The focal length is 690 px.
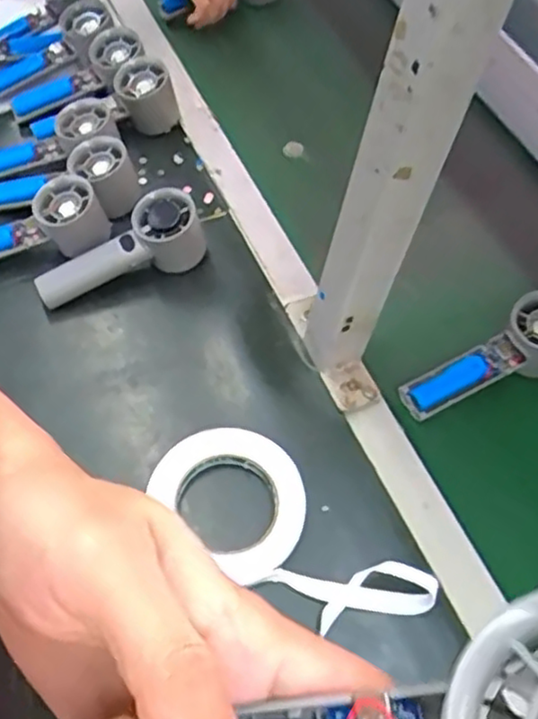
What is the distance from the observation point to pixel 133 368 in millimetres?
613

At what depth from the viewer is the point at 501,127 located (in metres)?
0.796

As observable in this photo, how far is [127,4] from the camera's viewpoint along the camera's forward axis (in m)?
0.868

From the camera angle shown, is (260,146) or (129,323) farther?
(260,146)

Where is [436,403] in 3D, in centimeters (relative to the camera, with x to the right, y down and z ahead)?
(13.6, 3.6, 57.4)

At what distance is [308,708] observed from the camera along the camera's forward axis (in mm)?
162

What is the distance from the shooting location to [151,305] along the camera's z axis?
634 mm

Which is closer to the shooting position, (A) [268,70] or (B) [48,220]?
(B) [48,220]

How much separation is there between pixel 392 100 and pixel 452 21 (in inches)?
2.36

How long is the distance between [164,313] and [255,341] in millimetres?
90

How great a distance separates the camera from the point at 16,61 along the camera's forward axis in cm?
76.7

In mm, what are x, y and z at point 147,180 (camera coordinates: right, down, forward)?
(-125, -183, 709)

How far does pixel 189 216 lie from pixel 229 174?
140mm

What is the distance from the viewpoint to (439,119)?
404 millimetres

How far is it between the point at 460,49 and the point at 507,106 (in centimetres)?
48.6

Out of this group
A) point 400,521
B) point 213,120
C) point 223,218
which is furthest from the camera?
point 213,120

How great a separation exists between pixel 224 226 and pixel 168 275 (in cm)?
8.6

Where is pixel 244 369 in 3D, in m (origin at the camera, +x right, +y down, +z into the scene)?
(-0.022, 0.009, 0.610)

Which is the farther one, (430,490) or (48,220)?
(48,220)

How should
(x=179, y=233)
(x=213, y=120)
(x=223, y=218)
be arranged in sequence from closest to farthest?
(x=179, y=233) → (x=223, y=218) → (x=213, y=120)

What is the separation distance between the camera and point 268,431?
22.18 inches

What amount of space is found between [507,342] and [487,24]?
0.982 feet

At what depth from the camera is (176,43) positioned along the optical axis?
0.842 m
